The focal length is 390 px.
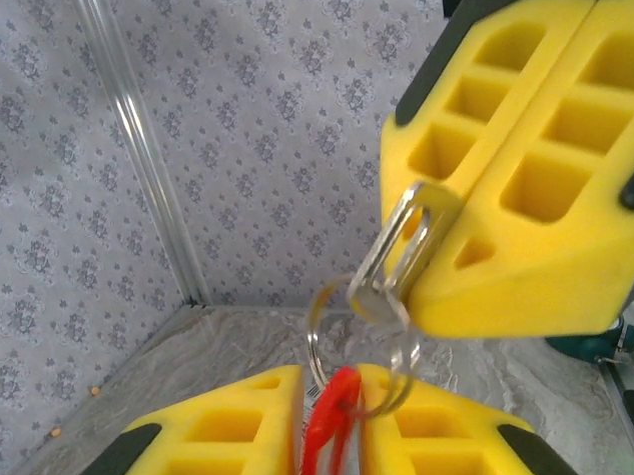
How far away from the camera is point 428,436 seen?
71mm

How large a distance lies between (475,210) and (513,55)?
36mm

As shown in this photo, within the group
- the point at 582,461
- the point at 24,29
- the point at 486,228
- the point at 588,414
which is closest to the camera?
the point at 486,228

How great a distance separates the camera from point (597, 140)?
0.207 ft

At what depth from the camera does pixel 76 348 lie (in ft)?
2.064

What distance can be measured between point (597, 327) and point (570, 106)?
0.132ft

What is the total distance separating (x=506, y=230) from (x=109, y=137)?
2.545ft

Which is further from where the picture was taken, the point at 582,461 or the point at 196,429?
the point at 582,461

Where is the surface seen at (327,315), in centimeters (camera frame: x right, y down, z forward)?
(1.8, 13.9, 70.3)

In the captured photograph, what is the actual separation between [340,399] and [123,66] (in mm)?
789

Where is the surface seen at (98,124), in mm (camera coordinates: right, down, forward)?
(-378, -196, 681)

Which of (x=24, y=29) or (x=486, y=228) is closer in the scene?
(x=486, y=228)

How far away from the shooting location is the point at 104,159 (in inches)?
27.23

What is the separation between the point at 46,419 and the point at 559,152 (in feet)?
2.413

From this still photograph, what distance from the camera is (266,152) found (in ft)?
2.291

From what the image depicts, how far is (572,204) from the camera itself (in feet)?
0.208

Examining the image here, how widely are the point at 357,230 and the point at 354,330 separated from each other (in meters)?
0.178

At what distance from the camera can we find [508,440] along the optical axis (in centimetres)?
5.8

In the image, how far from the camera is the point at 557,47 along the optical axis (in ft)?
0.219

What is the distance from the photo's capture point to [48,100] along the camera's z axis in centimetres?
60.0

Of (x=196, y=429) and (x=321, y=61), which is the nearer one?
(x=196, y=429)

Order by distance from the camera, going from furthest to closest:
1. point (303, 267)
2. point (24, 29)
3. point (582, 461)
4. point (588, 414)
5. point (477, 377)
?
point (303, 267) → point (24, 29) → point (477, 377) → point (588, 414) → point (582, 461)

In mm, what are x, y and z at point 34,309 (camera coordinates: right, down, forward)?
(-411, 105, 571)
